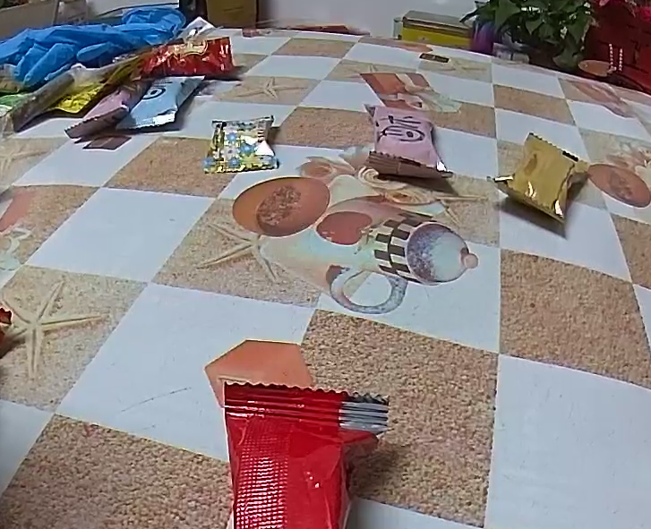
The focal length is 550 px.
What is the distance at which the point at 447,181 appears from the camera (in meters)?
0.272

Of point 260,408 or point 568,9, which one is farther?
point 568,9

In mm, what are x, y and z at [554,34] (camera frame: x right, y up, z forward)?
(538, 583, 1174)

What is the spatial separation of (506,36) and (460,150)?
114.1cm

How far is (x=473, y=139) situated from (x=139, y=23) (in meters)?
0.399

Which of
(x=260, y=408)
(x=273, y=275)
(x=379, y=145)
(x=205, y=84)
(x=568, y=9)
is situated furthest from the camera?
(x=568, y=9)

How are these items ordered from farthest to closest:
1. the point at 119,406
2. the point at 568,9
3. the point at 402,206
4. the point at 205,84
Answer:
the point at 568,9 > the point at 205,84 > the point at 402,206 > the point at 119,406

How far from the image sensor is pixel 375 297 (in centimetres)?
19.2

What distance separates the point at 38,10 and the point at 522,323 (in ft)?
5.681

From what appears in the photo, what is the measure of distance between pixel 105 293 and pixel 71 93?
0.830 ft

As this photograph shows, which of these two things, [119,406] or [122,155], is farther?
[122,155]

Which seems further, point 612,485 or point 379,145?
point 379,145

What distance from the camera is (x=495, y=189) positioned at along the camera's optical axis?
26.9cm

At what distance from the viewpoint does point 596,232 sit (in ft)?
0.799

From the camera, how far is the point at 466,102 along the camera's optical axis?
0.378 metres

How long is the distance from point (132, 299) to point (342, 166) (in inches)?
5.11

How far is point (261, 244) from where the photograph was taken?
0.710 feet

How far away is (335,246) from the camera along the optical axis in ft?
0.711

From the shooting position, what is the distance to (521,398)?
0.158 meters

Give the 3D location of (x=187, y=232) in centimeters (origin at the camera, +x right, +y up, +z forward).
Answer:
(-5.6, 1.5, 22.3)

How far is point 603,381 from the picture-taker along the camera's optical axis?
16.5 cm

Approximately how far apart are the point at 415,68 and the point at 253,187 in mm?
250

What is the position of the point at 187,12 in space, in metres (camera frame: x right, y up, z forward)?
(-0.366, 0.739, 1.434)
